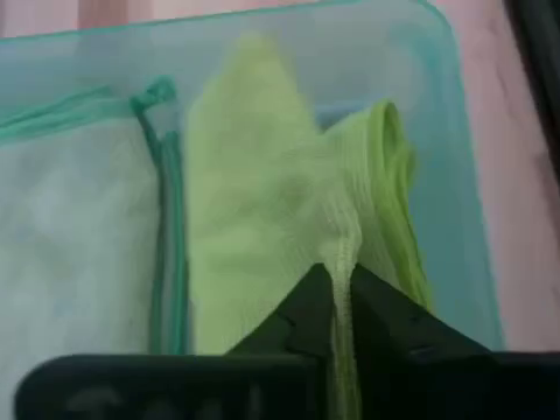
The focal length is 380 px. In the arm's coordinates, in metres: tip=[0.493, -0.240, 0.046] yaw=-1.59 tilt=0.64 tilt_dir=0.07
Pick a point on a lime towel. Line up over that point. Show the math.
Lime towel: pixel (260, 222)
Where the gripper would land: (333, 276)
Gap right in the image ≈ -0.021 m
Gap up in the image ≈ 0.017 m
Image right, in the arm's axes = (cos(yaw), sin(yaw)) = (cos(-1.59), sin(-1.59)) = (-0.019, -1.000)
Image up, in the arm's axes = (-sin(yaw), cos(yaw)) = (1.000, -0.019)
Move = gap right · image right + gap up · image up = -0.021 · (-0.019, -1.000) + 0.017 · (1.000, -0.019) = (0.017, 0.021) m
Target = tip + move = (0.493, -0.240) + (0.017, 0.021) = (0.510, -0.219) m
Length of the move = √(0.017² + 0.021²) = 0.027 m
Already lined up (within 0.02 m)? 0.027 ≥ 0.02, so no
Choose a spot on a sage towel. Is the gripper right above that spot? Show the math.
Sage towel: pixel (41, 257)
Where the gripper would land: (333, 276)
Gap right in the image ≈ -0.108 m
Gap up in the image ≈ 0.010 m
Image right, in the arm's axes = (cos(yaw), sin(yaw)) = (cos(-1.59), sin(-1.59)) = (-0.019, -1.000)
Image up, in the arm's axes = (-sin(yaw), cos(yaw)) = (1.000, -0.019)
Move = gap right · image right + gap up · image up = -0.108 · (-0.019, -1.000) + 0.010 · (1.000, -0.019) = (0.012, 0.108) m
Target = tip + move = (0.493, -0.240) + (0.012, 0.108) = (0.505, -0.132) m
Length of the move = √(0.012² + 0.108²) = 0.109 m
Lined up (within 0.02 m)? 0.109 ≥ 0.02, so no
